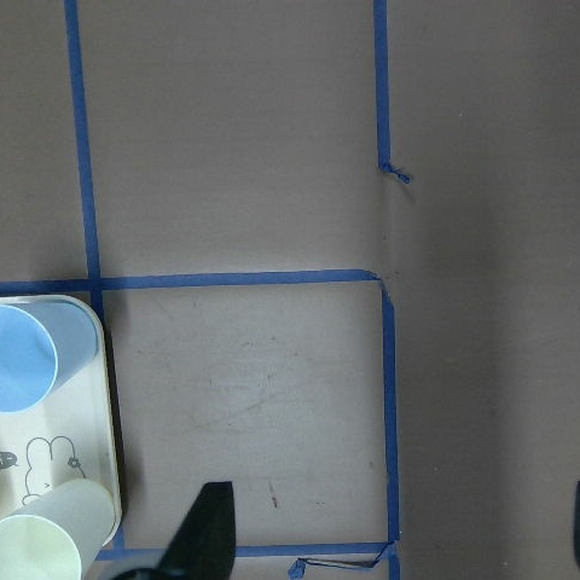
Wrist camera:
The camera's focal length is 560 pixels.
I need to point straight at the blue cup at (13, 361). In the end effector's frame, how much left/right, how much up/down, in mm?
289 mm to the left / 28 mm down.
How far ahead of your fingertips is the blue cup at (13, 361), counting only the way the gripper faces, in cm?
About 27.1 cm.
